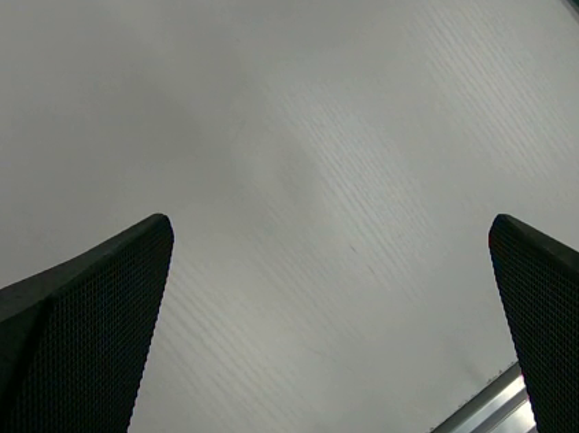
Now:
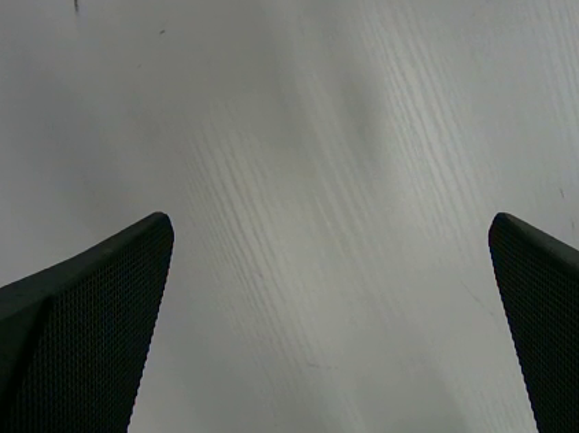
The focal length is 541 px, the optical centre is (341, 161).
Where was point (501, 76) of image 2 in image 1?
[271, 178]
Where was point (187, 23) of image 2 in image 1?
[12, 217]
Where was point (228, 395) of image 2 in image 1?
out of view
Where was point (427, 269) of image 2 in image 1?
[270, 343]
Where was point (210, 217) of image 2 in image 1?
hidden
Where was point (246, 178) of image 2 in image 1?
hidden
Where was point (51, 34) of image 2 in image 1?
out of view
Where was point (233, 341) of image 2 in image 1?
out of view
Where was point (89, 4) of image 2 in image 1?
out of view
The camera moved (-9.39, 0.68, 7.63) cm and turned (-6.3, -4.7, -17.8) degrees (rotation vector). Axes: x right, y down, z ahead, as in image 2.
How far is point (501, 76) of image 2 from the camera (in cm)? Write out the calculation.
In image 1: (271, 178)
Lens distortion: small
Without the rotation = (271, 178) rotated by (6.3, 4.7, 17.8) degrees = (322, 104)
Disparity in x = 322 - 501 = -179 px
Pixels from centre = 322 - 341 = -19 px
Depth = (focal length * move right - pixels from centre * move ahead) / disparity = (541 * (-9.39) - (-19) * 7.63) / (-179) = (-5079.99 - (-144.97)) / (-179) = -4935.02 / (-179) = 27.6 cm
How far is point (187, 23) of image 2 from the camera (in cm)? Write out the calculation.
In image 1: (12, 217)
Lens distortion: small
Without the rotation = (12, 217) rotated by (6.3, 4.7, 17.8) degrees = (76, 65)
Disparity in x = 76 - 187 = -111 px
Pixels from centre = 76 - 341 = -265 px
Depth = (focal length * move right - pixels from centre * move ahead) / disparity = (541 * (-9.39) - (-265) * 7.63) / (-111) = (-5079.99 - (-2021.95)) / (-111) = -3058.04 / (-111) = 27.5 cm
